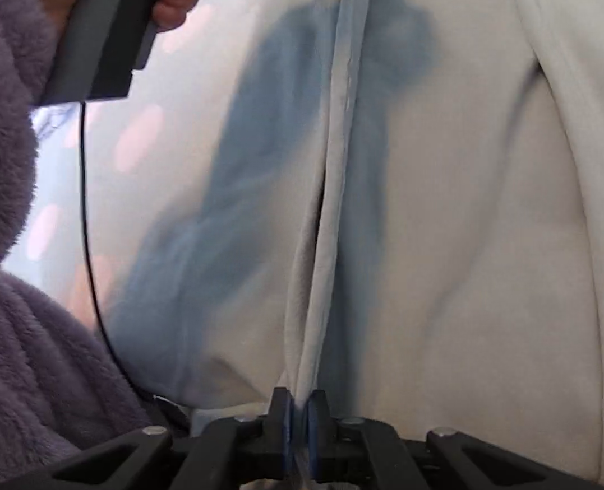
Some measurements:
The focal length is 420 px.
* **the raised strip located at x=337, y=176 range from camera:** 20.0 centimeters
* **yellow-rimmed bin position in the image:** not in this picture
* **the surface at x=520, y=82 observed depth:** 18.8 centimeters
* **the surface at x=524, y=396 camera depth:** 14.3 centimeters
